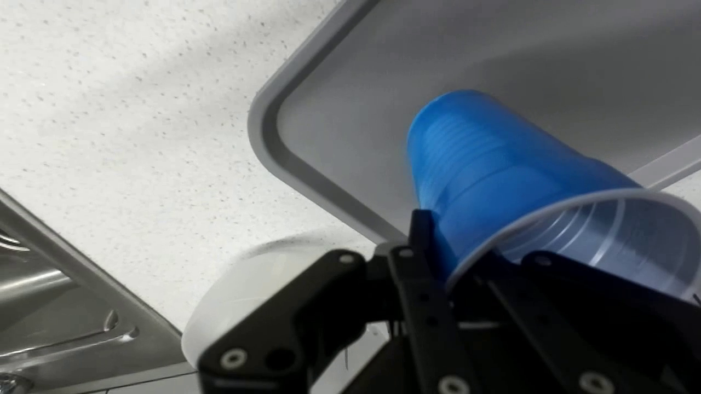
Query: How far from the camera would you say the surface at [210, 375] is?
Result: 3.2 in
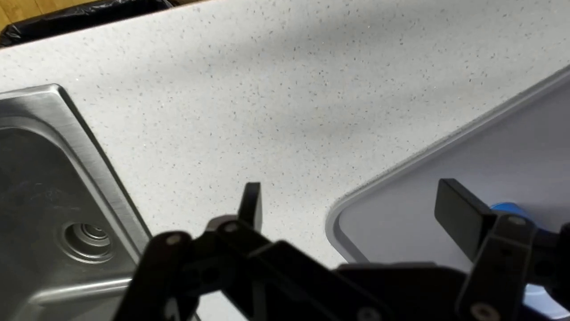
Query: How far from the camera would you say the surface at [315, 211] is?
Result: 17.2 in
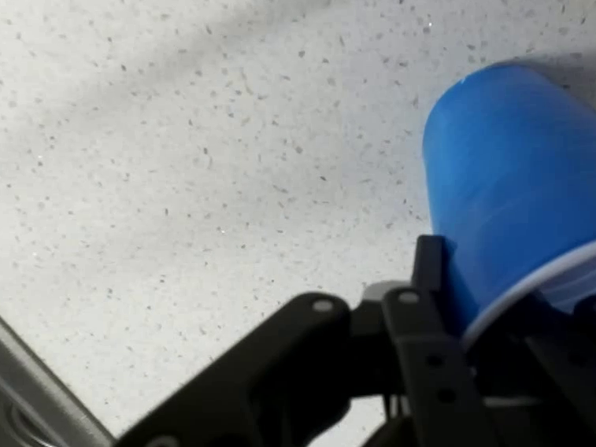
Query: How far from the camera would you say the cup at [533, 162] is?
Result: 5.2 in
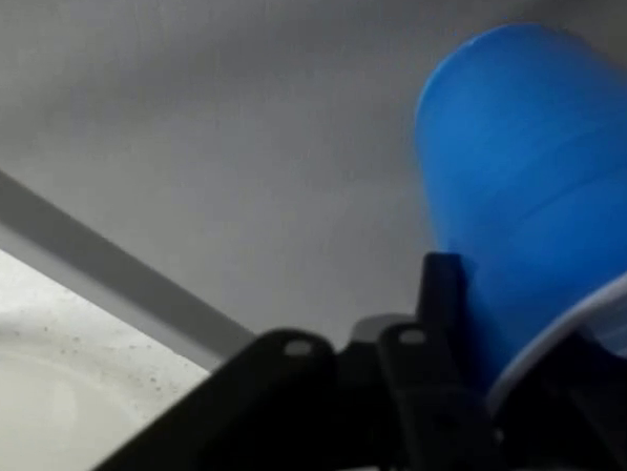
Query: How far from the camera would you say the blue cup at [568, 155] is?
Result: 5.4 in
